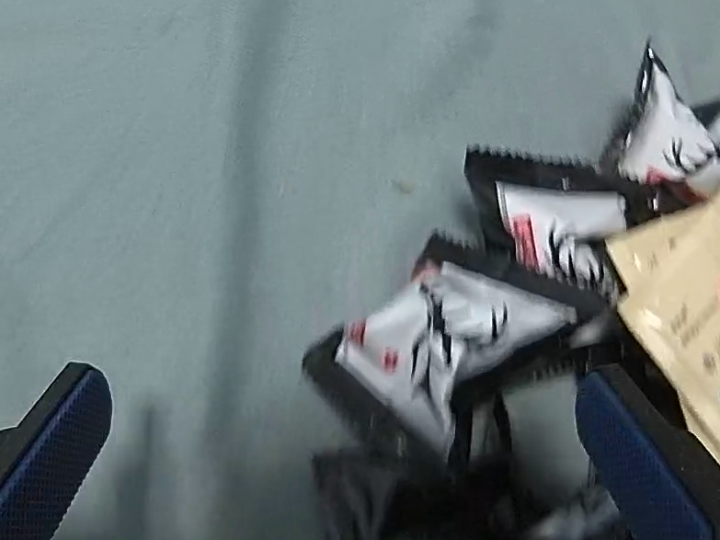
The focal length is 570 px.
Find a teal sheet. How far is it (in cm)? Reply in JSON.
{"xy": [120, 30], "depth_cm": 17.5}
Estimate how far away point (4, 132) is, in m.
0.16
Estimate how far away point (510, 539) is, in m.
0.12
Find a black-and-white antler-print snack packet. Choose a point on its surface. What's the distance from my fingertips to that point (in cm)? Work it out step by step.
Where the fingertips would meet: at (345, 352), depth ~ 13.1 cm
Black-and-white antler-print snack packet: at (477, 325), depth ~ 12.6 cm
Forward = object depth - fingertip depth = 12.6 - 13.1 = -0.5 cm
Right of the fingertips ~ 3.0 cm
Down from the fingertips ~ -0.7 cm
Straight-line distance = sqrt(forward**2 + right**2 + down**2) = sqrt((-0.5)**2 + 3.0**2 + (-0.7)**2) = 3.1 cm
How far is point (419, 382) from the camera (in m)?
0.13
